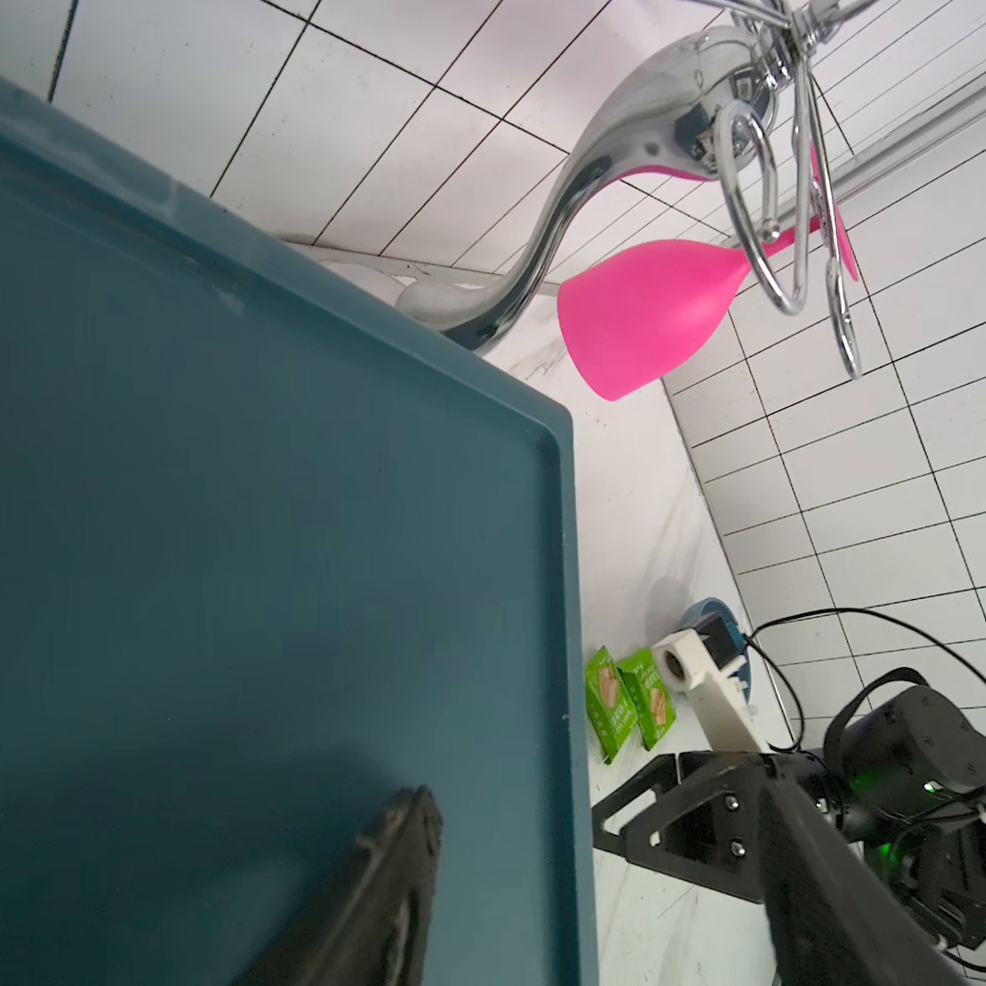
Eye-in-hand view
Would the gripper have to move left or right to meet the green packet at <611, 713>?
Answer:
right
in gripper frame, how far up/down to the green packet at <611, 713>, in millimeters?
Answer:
down: 281 millimeters
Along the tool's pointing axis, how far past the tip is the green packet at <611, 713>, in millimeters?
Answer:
280 millimeters
